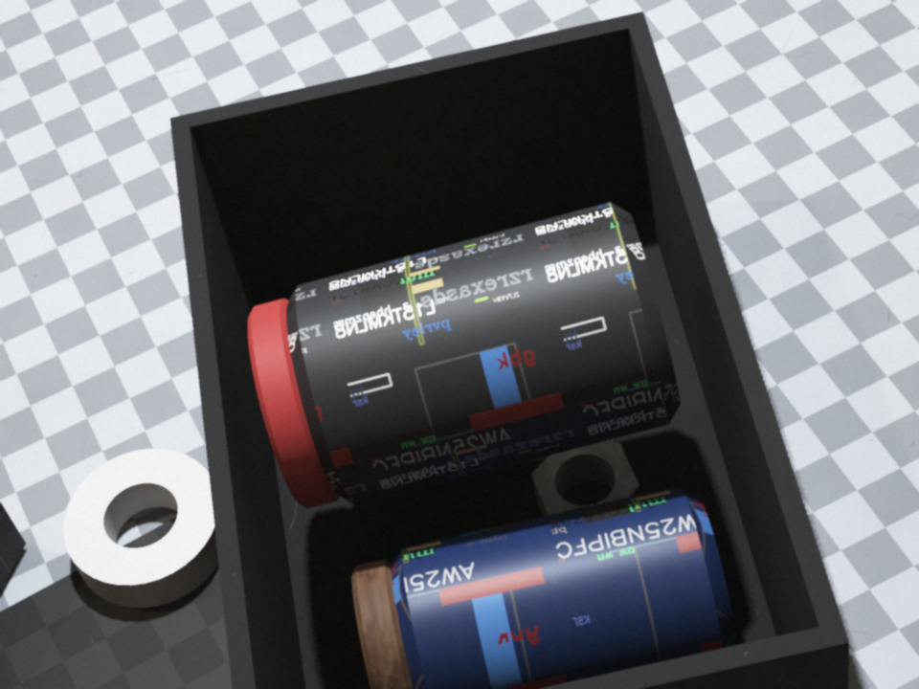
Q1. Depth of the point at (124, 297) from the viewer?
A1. 37.0 in

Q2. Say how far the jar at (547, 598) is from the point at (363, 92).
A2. 9.1 in

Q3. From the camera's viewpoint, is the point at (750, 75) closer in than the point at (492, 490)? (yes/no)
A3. no

